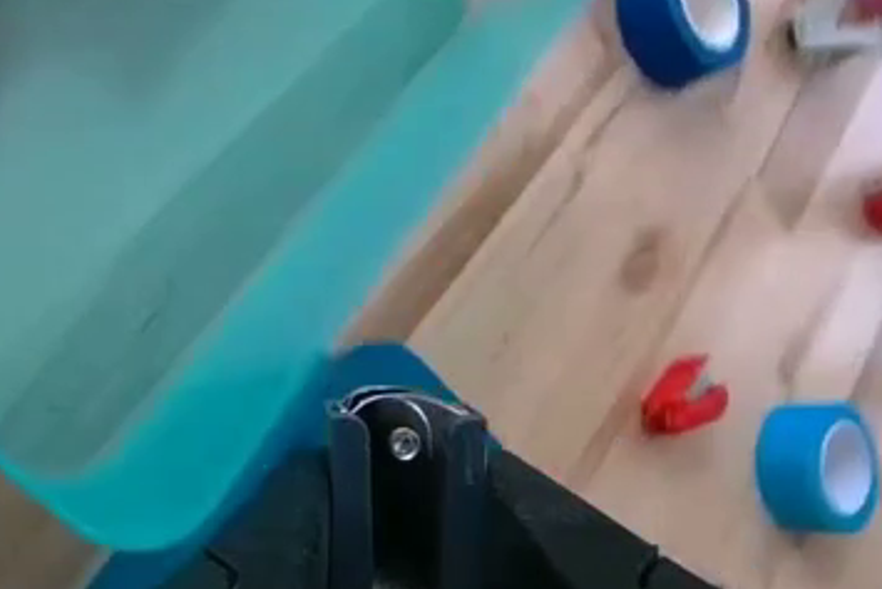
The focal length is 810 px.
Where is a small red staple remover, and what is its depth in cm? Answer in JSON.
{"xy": [684, 403], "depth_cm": 32.8}
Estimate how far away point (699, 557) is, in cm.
34.9
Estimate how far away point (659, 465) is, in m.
0.339
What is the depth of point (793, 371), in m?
0.400
